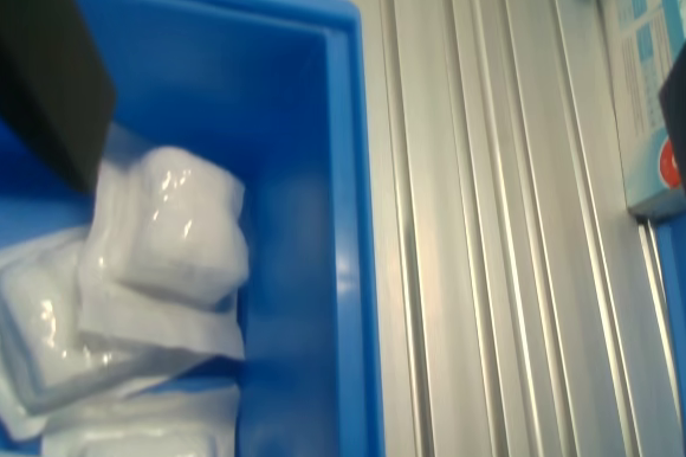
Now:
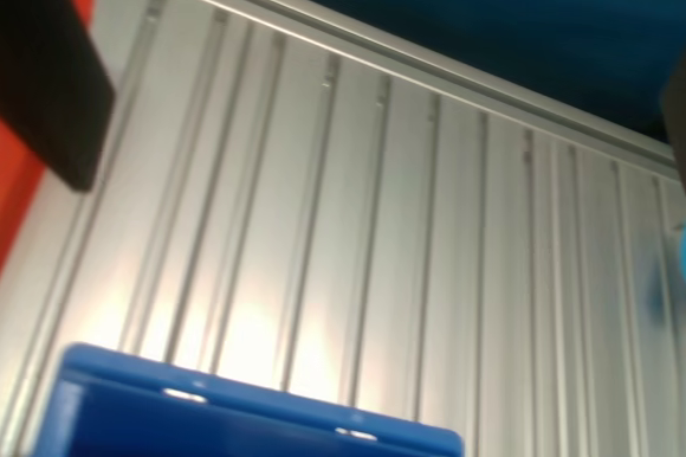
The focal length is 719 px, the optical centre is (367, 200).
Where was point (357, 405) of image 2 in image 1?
hidden
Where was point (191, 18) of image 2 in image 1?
out of view
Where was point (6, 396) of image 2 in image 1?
out of view
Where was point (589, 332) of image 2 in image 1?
[511, 12]
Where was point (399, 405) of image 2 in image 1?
hidden
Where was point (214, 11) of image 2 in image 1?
out of view
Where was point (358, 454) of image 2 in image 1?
[247, 49]
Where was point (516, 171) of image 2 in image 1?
out of view
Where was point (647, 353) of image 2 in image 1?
[573, 29]
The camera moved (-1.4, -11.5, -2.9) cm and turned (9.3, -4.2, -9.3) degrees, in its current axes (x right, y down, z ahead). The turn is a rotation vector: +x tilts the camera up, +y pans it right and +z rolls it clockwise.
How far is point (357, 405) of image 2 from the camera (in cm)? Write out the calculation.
In image 1: hidden, so can't triangulate
Depth by eye ~ 40.4 cm
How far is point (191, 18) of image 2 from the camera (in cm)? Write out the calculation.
In image 1: out of view, so can't triangulate
Depth by eye ~ 46.7 cm
